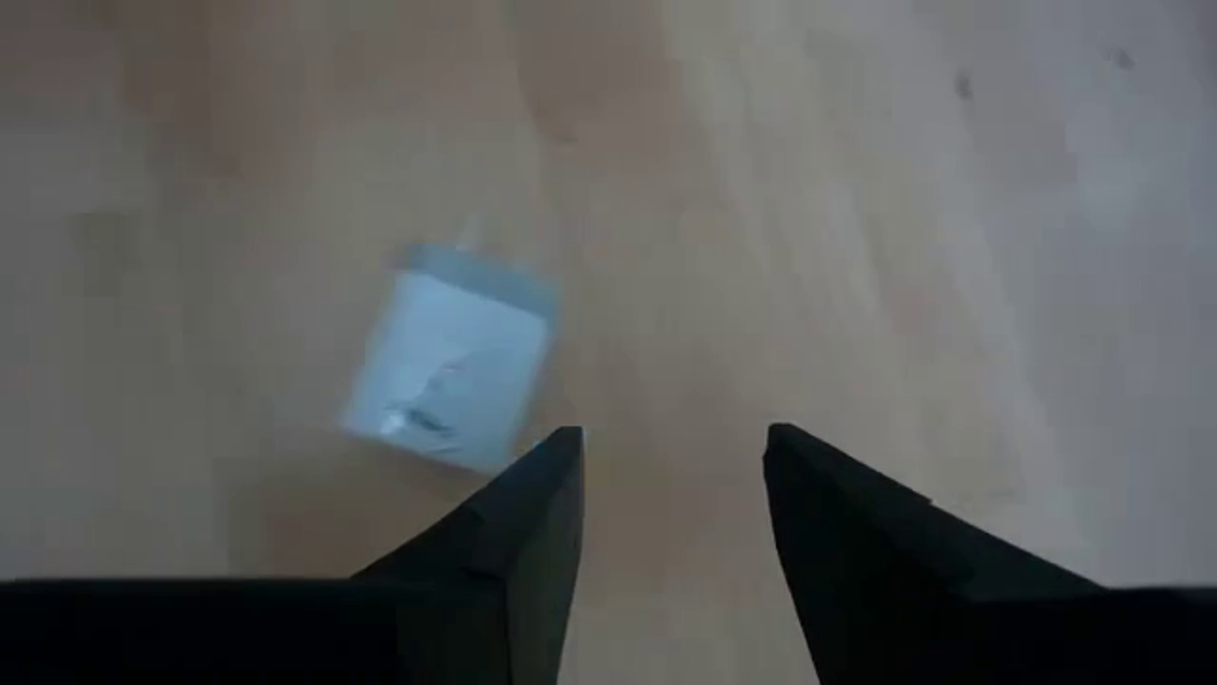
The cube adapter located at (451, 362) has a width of 40 mm.
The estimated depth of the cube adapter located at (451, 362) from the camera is 145 mm.
